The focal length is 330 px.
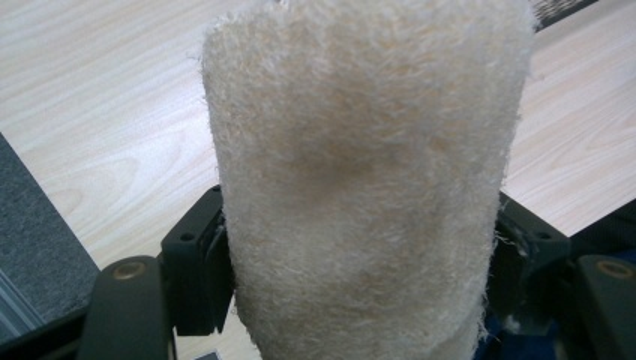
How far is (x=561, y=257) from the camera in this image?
0.07 metres

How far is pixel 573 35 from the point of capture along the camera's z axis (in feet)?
0.93

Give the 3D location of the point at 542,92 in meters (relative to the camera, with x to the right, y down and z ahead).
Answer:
(0.199, -0.078, 0.287)

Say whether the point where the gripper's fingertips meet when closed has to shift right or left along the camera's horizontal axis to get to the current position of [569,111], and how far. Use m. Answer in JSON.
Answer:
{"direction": "right", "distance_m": 0.219}

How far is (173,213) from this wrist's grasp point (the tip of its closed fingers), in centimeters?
19.5

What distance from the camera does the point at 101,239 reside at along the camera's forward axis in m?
0.26

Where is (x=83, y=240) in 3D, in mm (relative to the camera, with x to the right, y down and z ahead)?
(-185, 48, 254)

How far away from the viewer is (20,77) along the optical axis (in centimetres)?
23.4

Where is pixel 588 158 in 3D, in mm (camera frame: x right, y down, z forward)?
(254, -21, 303)

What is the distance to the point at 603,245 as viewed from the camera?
33.9 cm

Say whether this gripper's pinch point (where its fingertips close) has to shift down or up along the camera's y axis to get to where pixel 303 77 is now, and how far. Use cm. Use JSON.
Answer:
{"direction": "up", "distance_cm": 1.9}

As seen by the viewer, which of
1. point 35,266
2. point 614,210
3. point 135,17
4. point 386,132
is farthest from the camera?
point 35,266

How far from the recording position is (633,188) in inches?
12.34

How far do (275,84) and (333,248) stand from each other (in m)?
0.02

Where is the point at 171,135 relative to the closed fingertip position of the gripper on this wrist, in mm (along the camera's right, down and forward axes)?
(-124, -42, 139)

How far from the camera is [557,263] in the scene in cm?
6.7

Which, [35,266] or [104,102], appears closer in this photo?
[104,102]

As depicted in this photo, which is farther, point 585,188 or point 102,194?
point 585,188

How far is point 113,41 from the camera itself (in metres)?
0.24

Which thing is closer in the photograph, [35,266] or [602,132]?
[602,132]

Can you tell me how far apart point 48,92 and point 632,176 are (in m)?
0.51

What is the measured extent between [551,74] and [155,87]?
334mm

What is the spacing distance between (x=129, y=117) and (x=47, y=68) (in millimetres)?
64

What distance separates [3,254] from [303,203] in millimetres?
1241

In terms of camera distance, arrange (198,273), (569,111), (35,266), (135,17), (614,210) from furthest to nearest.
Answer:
1. (35,266)
2. (614,210)
3. (569,111)
4. (135,17)
5. (198,273)

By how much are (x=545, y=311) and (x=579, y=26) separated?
0.32 metres

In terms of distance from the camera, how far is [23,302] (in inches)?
36.54
